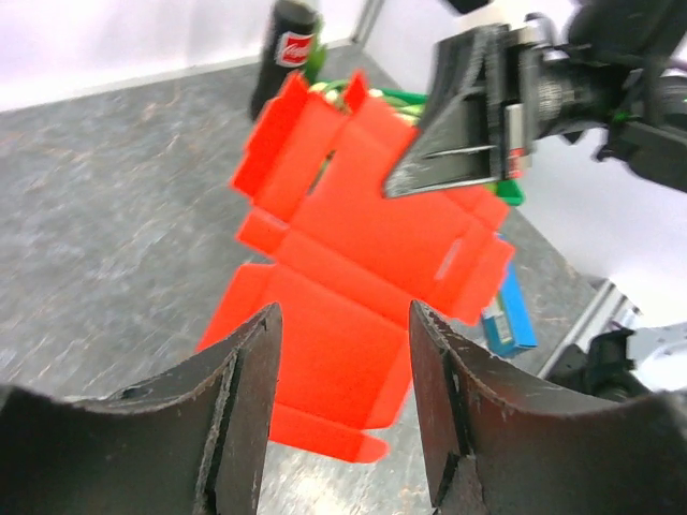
> Tell me: the spot at pixel column 302, row 482 or the spot at pixel column 640, row 292, which is nearer the camera? Use a full sentence.
Looking at the spot at pixel column 302, row 482 and the spot at pixel column 640, row 292, the camera sits closer to the spot at pixel column 302, row 482.
> Depth reading at the spot at pixel column 291, row 117? Use a full sentence.
The range from the camera to the spot at pixel column 291, row 117 is 241 millimeters.
> How far does the spot at pixel column 104, row 210 lie from the point of view of this shot? Use a full sentence.
The spot at pixel column 104, row 210 sits 505 millimeters from the camera.
> Now determine: the spot at pixel column 223, row 196 or the spot at pixel column 353, row 474, which is farther from the camera? Use a full sentence.
Of the spot at pixel column 223, row 196 and the spot at pixel column 353, row 474, the one farther from the camera is the spot at pixel column 223, row 196.
